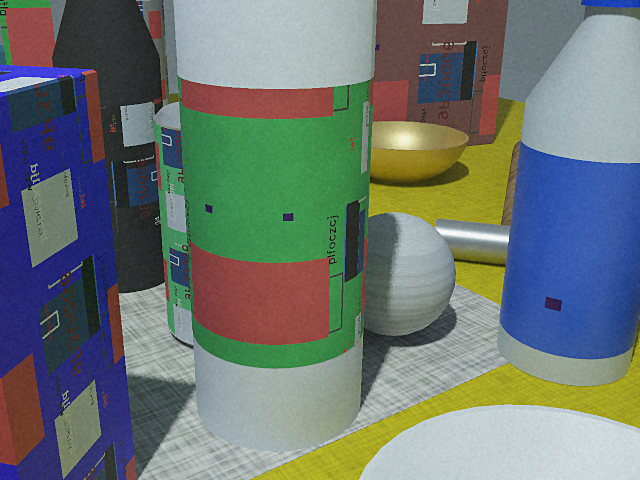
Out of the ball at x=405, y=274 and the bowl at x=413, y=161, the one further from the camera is the bowl.
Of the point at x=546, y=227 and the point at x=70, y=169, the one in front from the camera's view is the point at x=70, y=169.
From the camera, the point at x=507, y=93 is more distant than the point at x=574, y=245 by 461.2 centimetres.
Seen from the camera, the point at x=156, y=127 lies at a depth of 34.0 centimetres.
